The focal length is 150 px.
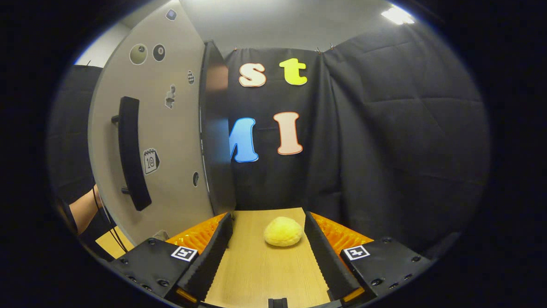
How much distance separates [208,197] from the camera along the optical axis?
16.51 inches

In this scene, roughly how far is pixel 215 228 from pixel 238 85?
0.994 m

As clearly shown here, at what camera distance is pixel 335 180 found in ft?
3.002

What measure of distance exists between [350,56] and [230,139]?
101.3 cm

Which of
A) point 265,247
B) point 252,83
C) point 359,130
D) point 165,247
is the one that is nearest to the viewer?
point 165,247

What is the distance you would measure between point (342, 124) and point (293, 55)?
72.2 centimetres

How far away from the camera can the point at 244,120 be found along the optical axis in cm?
90.1

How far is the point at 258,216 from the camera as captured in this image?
0.799 m

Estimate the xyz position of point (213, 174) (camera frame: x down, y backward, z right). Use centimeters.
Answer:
(7.6, -44.6, -19.2)

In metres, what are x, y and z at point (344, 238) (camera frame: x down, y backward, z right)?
(0.071, -0.085, 0.054)

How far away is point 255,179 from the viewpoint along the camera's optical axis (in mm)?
962

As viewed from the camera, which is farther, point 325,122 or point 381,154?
point 325,122

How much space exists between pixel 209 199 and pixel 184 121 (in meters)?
0.280

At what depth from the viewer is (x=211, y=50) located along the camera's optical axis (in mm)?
371

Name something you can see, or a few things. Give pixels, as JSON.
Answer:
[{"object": "open cabinet door", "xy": [164, 136]}]

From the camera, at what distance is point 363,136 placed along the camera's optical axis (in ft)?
2.276

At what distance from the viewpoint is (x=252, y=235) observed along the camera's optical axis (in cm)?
60.6

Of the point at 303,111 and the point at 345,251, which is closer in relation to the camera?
the point at 345,251
